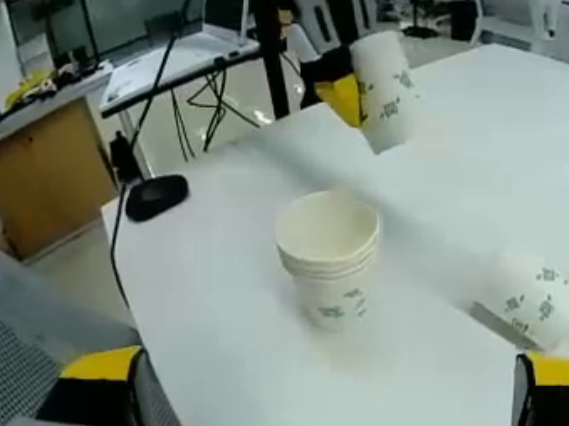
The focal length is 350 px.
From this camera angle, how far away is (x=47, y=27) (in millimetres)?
4104

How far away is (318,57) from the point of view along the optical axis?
22.3 cm

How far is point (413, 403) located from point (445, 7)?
14.795ft

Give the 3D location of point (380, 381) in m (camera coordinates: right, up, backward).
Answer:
(0.070, -0.132, -0.243)

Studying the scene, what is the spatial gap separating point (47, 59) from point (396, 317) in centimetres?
588.6

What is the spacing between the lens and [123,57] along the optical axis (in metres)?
5.006

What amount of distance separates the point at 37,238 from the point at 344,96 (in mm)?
1981

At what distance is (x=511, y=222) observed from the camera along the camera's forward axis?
0.337 m

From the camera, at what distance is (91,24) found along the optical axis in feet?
14.702

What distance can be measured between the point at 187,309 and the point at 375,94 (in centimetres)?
26.2

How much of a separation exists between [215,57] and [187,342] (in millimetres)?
394

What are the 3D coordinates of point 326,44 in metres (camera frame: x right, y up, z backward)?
(0.027, 0.115, -0.221)

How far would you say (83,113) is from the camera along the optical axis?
1519mm

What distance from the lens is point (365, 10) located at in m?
0.231

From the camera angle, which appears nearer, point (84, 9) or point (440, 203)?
point (440, 203)

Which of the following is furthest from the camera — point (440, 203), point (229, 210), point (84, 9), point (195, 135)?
point (84, 9)

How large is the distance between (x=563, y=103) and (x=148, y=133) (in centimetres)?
254.1

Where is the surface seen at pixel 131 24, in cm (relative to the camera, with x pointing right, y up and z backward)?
(-261.0, 299.2, -480.8)

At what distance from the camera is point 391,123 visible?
252mm

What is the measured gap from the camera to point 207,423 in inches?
9.41

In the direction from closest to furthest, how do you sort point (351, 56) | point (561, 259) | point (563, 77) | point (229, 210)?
1. point (351, 56)
2. point (561, 259)
3. point (229, 210)
4. point (563, 77)

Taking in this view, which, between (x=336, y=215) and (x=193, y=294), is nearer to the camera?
(x=336, y=215)

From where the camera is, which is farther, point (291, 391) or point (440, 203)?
point (440, 203)
